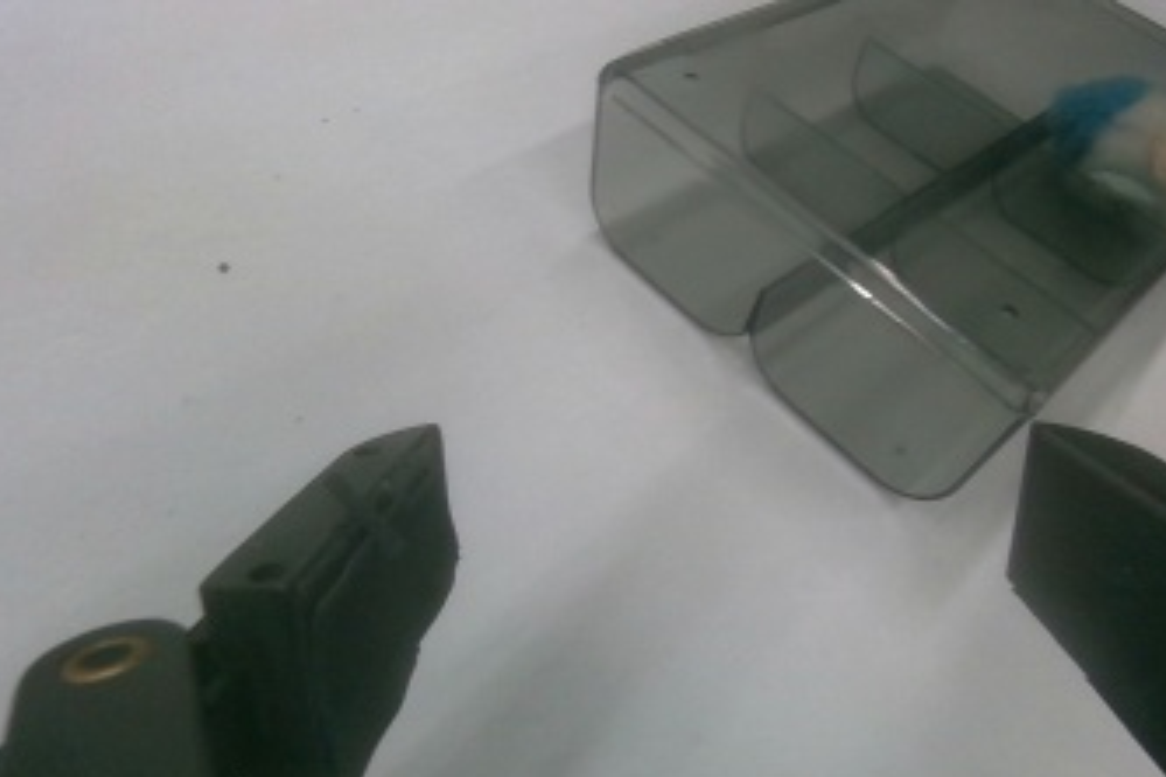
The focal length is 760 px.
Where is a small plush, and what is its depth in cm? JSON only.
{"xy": [1129, 138], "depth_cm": 21.3}
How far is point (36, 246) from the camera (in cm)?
17.7
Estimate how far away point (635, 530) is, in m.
0.162
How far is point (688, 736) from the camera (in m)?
0.139
